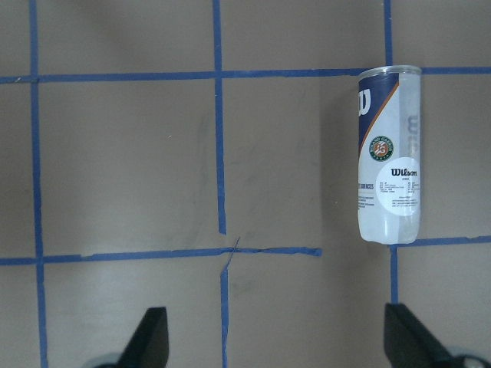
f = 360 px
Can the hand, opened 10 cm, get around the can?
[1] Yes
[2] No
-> [1] Yes
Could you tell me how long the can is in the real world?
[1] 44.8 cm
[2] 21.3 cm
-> [2] 21.3 cm
